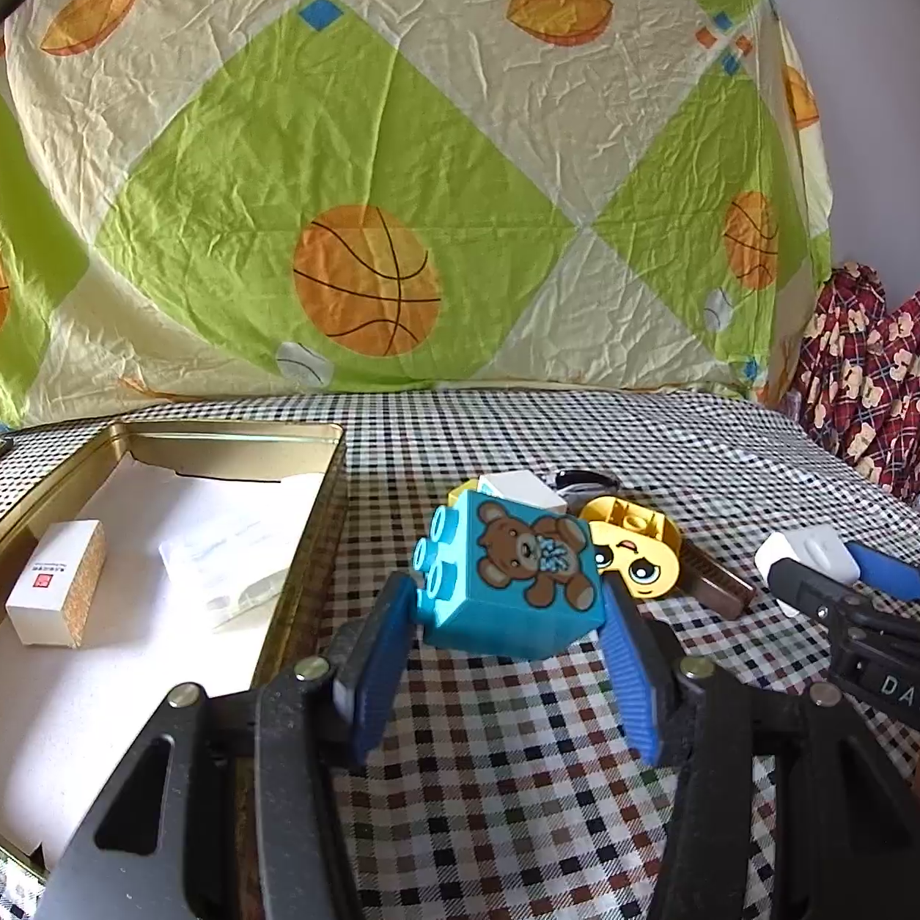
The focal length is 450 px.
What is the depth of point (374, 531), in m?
0.264
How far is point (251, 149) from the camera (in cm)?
29.1
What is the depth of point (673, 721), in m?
0.066
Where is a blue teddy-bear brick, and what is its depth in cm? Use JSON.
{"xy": [510, 574], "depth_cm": 9.9}
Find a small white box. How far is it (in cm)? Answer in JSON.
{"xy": [526, 487], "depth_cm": 23.3}
